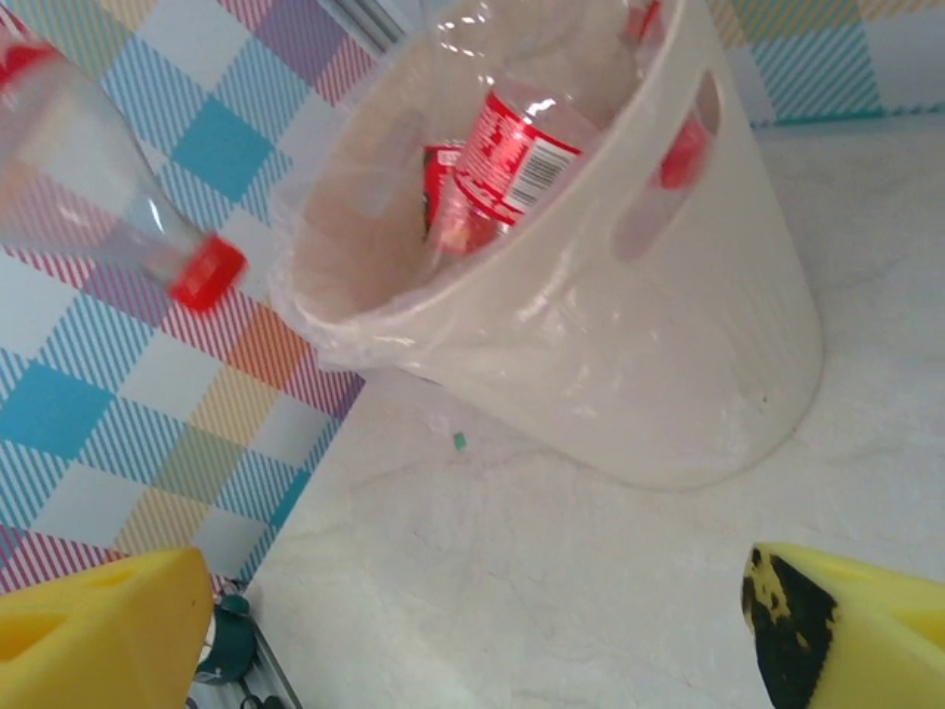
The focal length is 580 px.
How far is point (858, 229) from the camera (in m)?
0.442
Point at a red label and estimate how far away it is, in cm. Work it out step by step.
Location: (510, 163)
Edges: (478, 208), (532, 127)
Apparent size = sqrt((532 - 478)^2 + (208 - 127)^2) = 97 px
True size ≈ 4.4 cm
Distance from the camera = focal length * true size / apparent size = 580 * 4.4 / 97 = 26.3 cm
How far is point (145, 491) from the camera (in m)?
0.701
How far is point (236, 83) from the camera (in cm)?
66.4
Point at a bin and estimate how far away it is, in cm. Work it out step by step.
Location: (665, 362)
Edges: (277, 307), (785, 227)
Apparent size = sqrt((785 - 277)^2 + (307 - 227)^2) = 514 px
True size ≈ 28.2 cm
Distance from the camera = focal length * true size / apparent size = 580 * 28.2 / 514 = 31.8 cm
